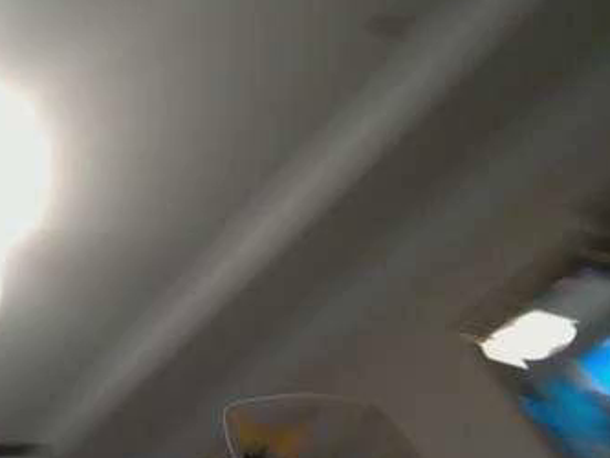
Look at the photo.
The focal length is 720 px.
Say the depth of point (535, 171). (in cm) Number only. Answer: 367.1
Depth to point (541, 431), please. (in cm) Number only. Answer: 346.7
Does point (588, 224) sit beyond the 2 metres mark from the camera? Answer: Yes.
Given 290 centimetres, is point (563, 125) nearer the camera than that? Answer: No.
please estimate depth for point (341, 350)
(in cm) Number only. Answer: 411.1
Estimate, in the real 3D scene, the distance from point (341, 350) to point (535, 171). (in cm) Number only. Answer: 138.1
